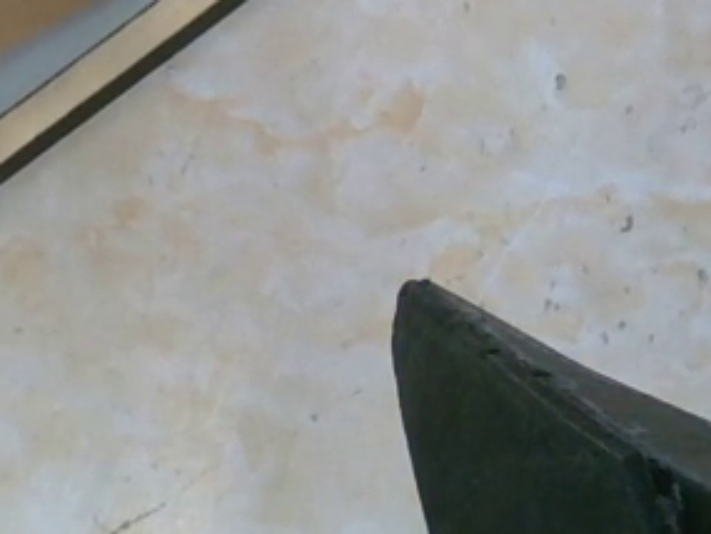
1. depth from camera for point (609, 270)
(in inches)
16.4
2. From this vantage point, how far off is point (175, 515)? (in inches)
16.0
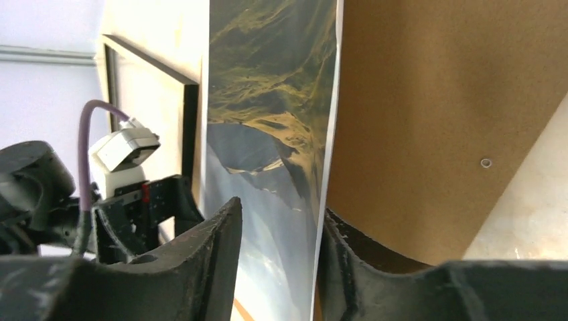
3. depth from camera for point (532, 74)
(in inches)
4.6
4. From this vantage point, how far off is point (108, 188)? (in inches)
10.6
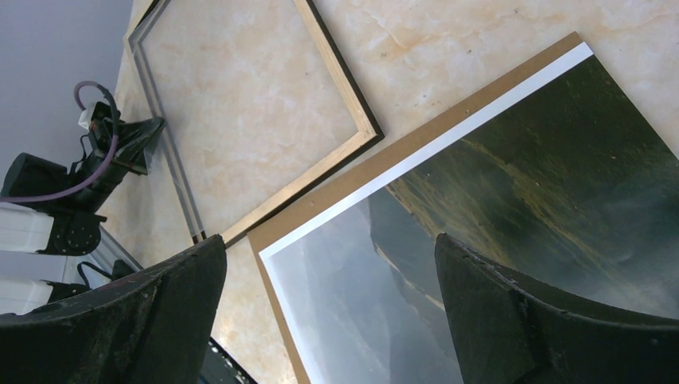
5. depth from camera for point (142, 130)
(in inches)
20.0
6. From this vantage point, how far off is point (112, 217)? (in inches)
26.6
